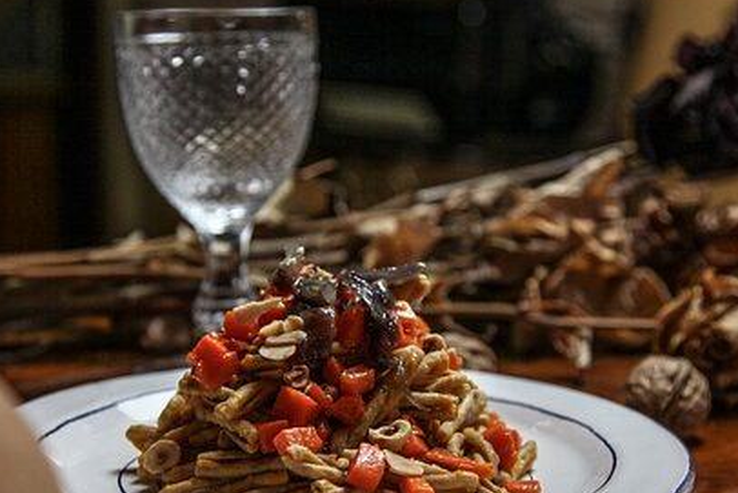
18cm of clearance, enough for the wine glass at column 217, row 120?
(A) Yes
(B) No
(A)
What's the depth to the plate of pasta at column 348, row 452?
(A) 41cm
(B) 86cm
(C) 20cm
(D) 10cm
(B)
